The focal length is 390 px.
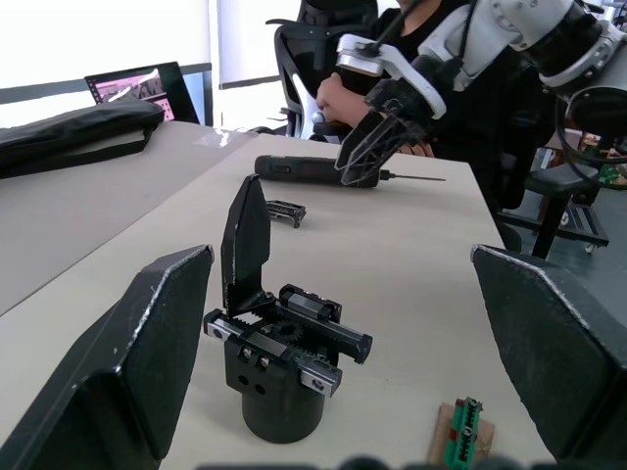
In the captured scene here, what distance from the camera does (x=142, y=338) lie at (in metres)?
0.064

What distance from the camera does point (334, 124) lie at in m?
1.128

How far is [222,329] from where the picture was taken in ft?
0.650

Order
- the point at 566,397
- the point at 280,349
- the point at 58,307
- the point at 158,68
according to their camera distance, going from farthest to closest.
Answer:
the point at 158,68 → the point at 58,307 → the point at 280,349 → the point at 566,397

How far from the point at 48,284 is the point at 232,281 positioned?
0.714 feet

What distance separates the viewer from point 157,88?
3.441 ft

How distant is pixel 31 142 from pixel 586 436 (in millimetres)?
630

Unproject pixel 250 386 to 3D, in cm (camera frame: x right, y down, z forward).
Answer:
(-2.9, 7.5, 18.4)

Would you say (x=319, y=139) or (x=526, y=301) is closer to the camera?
(x=526, y=301)

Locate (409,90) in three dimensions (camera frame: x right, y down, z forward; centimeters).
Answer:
(8.9, -12.5, 35.5)

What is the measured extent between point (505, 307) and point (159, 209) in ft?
1.383

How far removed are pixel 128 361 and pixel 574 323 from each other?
74 millimetres

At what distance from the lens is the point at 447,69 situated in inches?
13.94

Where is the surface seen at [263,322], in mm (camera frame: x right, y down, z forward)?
(-26, 51, 208)

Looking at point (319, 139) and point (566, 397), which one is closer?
point (566, 397)

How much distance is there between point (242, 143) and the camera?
68.6 cm

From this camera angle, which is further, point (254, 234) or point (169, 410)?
point (254, 234)

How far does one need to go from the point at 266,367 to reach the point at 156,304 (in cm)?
11.8

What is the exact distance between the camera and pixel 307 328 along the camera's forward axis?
20.3 centimetres

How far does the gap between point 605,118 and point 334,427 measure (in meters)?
0.351

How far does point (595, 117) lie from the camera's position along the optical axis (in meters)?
0.352

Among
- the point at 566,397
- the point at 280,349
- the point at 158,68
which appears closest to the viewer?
the point at 566,397

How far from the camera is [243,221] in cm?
17.9
